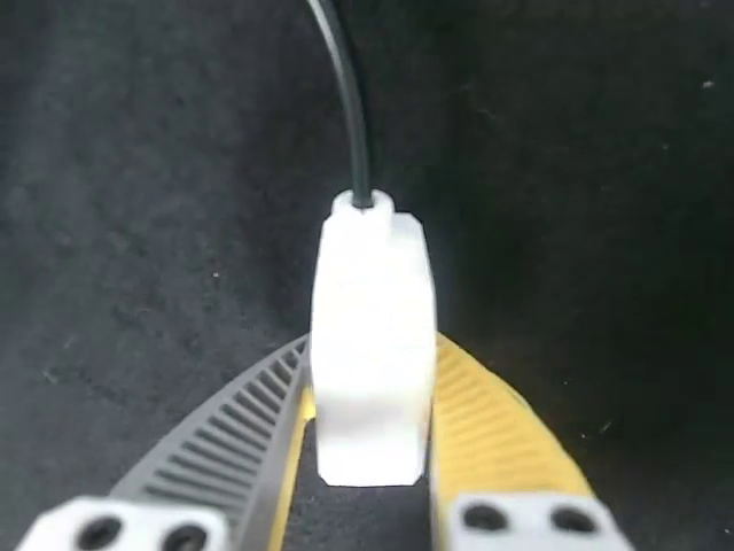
Relative to the camera, the point at (x=279, y=255) sits at a depth of 4.6 in.
Relative to the camera, the black cloth seen at (x=598, y=173) sits at a depth of 4.3 in.
Relative to the camera, the point at (x=424, y=388) sits at a depth of 3.8 in.
Relative to the camera, the point at (x=37, y=286) sits at a depth of 4.8 in.
Relative to the camera, the point at (x=635, y=99) sits at a depth of 4.1 in.
